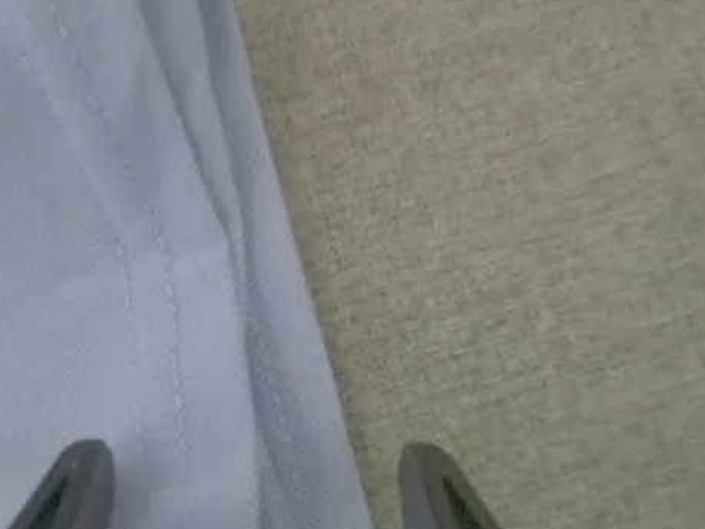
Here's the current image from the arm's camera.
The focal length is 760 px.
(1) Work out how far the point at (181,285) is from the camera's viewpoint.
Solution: 11.1cm.
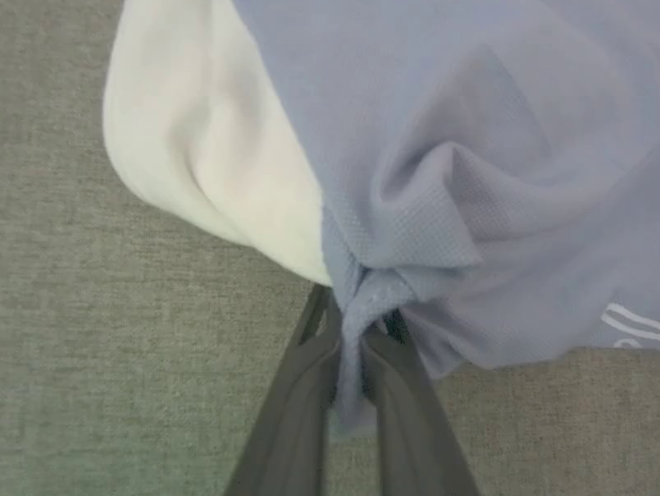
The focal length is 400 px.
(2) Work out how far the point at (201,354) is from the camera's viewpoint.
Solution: 11.3cm.
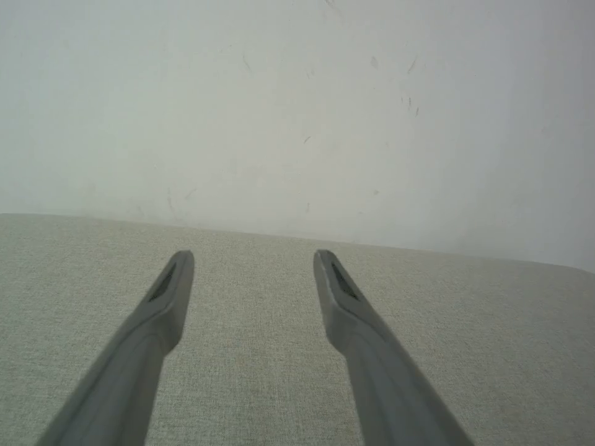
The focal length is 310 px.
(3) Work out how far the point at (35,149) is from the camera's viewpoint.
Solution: 47.6cm.
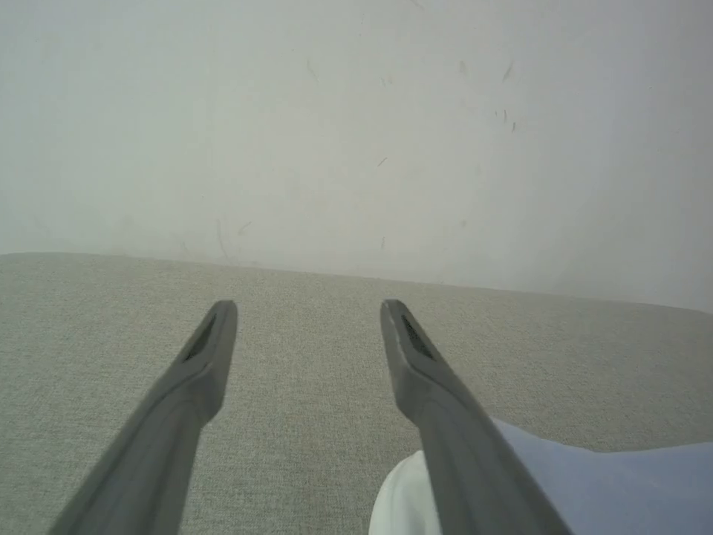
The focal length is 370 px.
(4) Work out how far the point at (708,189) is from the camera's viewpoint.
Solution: 63.2cm.
